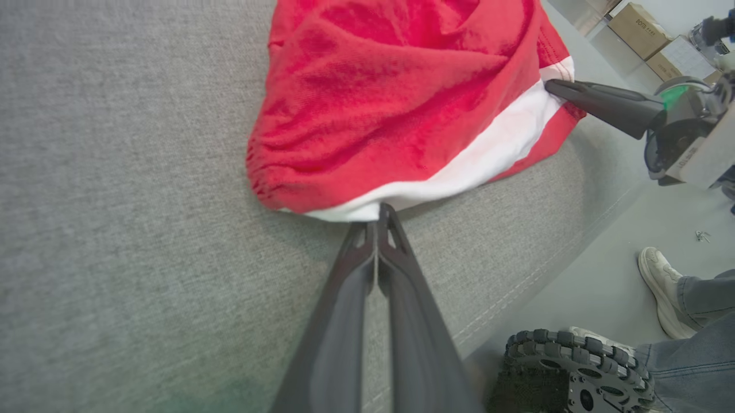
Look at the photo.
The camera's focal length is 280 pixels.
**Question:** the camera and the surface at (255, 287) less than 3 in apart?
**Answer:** no

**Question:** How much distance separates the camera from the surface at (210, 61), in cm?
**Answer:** approximately 12 cm

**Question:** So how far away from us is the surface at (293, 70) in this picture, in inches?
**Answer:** approximately 4 in

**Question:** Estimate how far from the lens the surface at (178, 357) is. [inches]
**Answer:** approximately 3 in

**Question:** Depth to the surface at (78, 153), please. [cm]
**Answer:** approximately 8 cm

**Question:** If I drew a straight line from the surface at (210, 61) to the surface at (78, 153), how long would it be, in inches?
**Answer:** approximately 2 in

